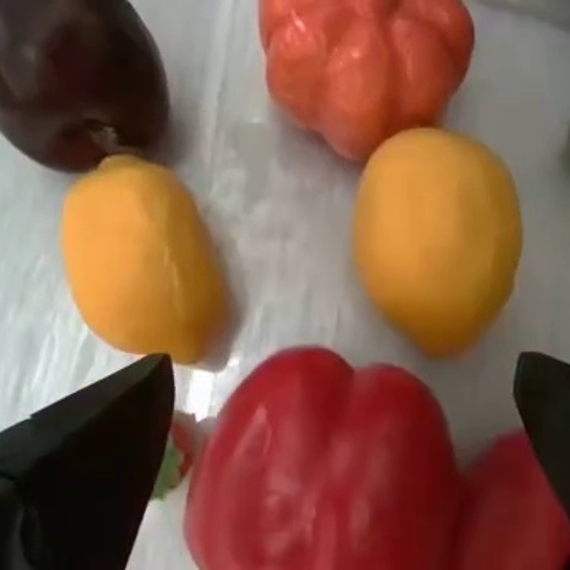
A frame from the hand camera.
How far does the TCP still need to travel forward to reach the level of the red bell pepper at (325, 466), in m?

Approx. 0.012 metres

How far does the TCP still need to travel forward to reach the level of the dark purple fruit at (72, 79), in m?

Approx. 0.089 metres

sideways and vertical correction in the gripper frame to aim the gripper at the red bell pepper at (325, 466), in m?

0.003 metres left and 0.033 metres down

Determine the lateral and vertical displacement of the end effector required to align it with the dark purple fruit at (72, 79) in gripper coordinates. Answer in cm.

8.7 centimetres left and 6.3 centimetres up

